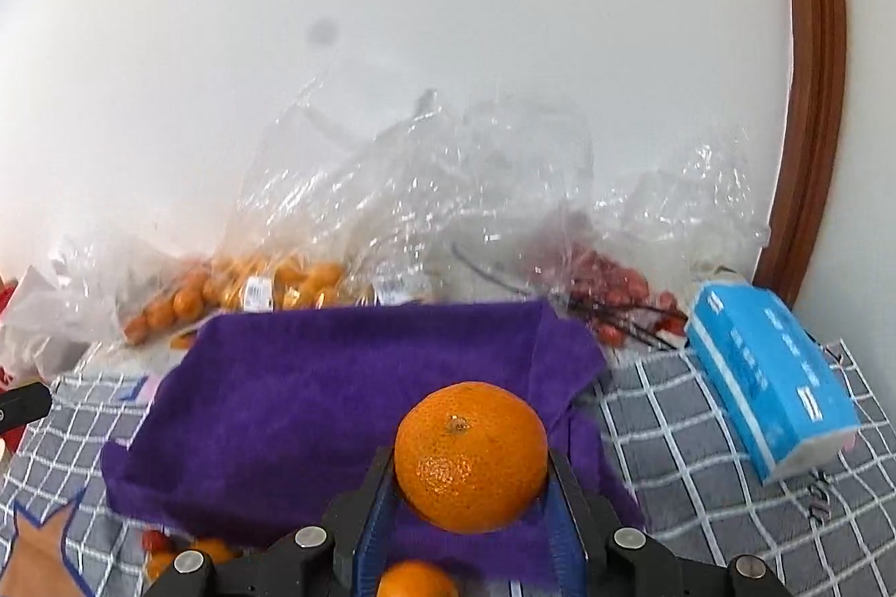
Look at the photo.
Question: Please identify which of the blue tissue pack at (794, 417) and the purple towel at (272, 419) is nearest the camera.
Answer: the blue tissue pack

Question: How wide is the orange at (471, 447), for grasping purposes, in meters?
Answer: 0.039 m

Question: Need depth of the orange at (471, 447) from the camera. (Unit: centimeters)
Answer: 9.9 cm

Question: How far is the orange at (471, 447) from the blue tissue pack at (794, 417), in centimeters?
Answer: 23.0 cm

